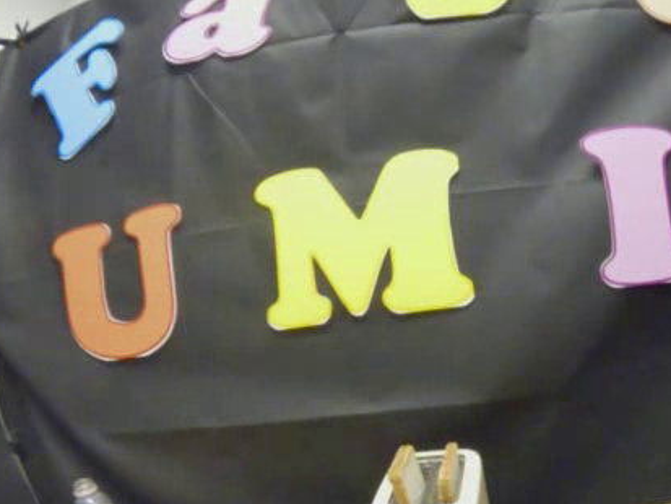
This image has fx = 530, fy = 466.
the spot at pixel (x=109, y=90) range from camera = 1.01 m
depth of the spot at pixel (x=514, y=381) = 0.80 m
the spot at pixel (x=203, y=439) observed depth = 0.92 m
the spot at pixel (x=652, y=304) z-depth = 0.76 m
